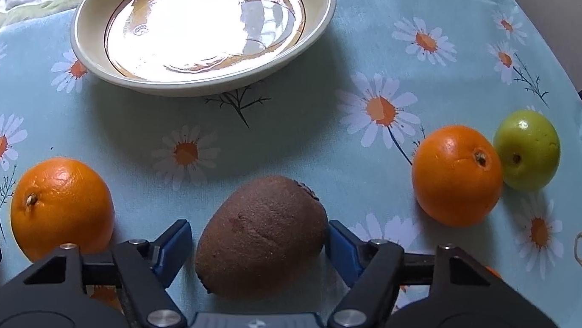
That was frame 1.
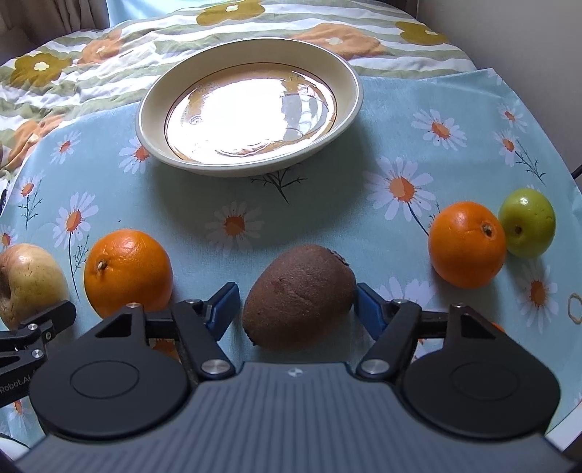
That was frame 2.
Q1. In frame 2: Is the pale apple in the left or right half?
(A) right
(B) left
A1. A

